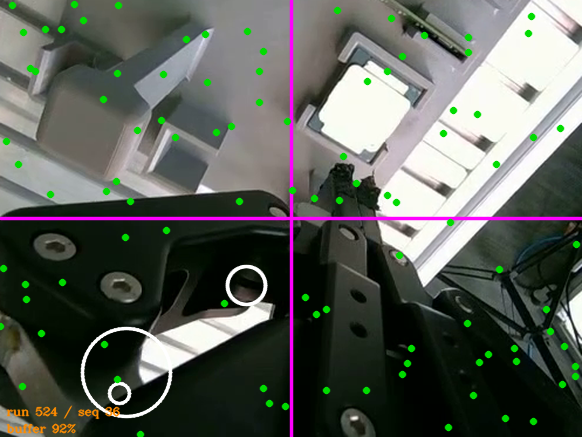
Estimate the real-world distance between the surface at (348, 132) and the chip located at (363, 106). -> It's about 19 millimeters.
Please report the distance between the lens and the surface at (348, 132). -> The camera is 280 millimeters from the surface at (348, 132).
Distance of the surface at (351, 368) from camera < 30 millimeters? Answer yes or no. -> No.
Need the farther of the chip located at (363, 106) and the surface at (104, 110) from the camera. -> That would be the chip located at (363, 106).
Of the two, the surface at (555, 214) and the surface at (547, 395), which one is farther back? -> The surface at (555, 214) lies farther out.
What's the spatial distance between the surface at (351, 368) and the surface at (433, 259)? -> I'd say 292 millimeters.
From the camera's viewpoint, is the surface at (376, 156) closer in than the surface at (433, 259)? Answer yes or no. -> Yes.
